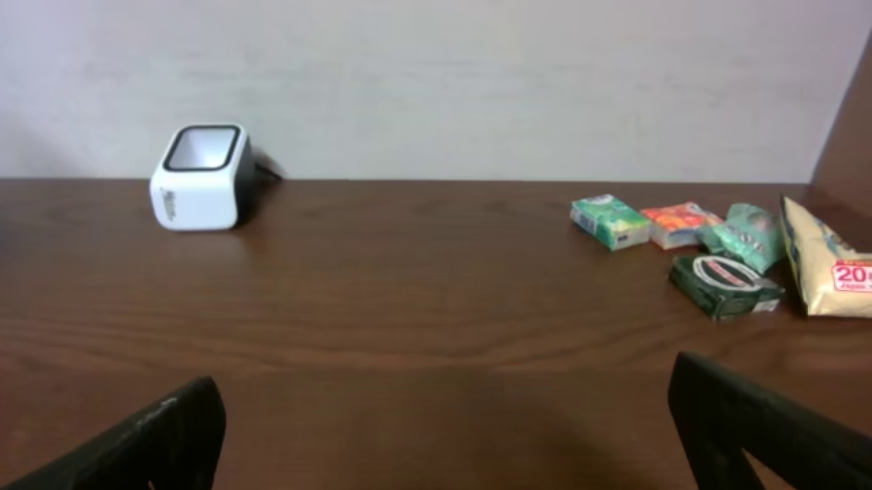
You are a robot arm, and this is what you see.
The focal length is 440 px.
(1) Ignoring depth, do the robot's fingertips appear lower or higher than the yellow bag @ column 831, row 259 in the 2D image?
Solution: lower
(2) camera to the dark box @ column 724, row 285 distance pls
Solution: 15.0 in
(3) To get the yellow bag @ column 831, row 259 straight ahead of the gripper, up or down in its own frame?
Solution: down
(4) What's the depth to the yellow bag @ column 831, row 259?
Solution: 14.6 in
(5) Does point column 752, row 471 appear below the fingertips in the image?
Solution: yes
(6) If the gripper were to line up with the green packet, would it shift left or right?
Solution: right
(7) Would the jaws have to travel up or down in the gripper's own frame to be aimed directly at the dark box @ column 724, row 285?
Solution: down
